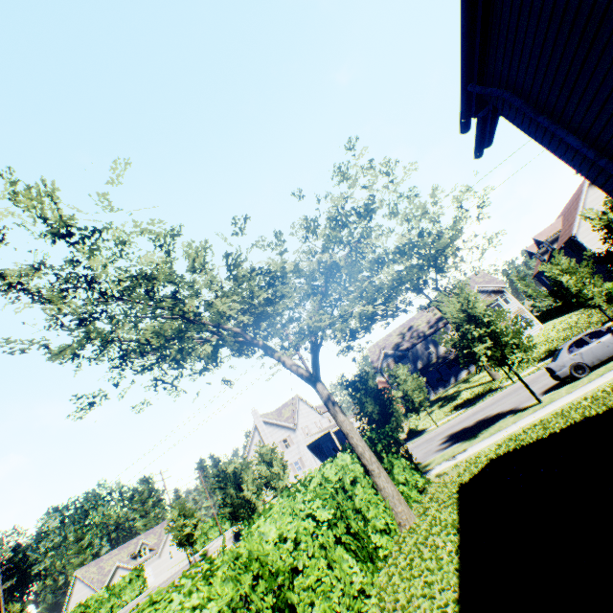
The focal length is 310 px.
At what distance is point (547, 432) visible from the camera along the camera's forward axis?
1106 cm

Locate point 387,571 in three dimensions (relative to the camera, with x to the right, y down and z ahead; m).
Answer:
(1.83, 6.00, 6.94)

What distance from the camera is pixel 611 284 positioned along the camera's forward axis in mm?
27969

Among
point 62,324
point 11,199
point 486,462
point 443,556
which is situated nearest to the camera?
point 443,556

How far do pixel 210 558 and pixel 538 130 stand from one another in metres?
9.66

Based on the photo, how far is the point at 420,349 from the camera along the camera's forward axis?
43719 millimetres

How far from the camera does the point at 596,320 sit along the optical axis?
2705 centimetres

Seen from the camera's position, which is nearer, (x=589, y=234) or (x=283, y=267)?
(x=283, y=267)

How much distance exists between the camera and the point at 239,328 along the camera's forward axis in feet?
45.5

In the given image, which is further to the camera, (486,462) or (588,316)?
(588,316)

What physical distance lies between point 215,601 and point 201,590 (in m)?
0.59

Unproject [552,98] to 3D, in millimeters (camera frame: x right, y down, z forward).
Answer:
(3930, -3332, 4902)

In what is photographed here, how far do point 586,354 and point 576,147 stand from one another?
1419cm

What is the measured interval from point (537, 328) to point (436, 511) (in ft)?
124

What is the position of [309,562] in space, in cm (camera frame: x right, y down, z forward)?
(6, 452, 540)

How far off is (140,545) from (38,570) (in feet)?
169

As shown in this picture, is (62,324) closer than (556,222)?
Yes

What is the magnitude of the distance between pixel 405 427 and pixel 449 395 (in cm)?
629

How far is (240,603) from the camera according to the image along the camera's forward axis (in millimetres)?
4457

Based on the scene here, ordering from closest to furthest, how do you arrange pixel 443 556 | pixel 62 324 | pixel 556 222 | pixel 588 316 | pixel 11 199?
pixel 443 556
pixel 11 199
pixel 62 324
pixel 588 316
pixel 556 222

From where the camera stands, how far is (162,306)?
7871 millimetres

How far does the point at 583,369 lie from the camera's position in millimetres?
14703

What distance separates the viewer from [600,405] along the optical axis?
34.9ft
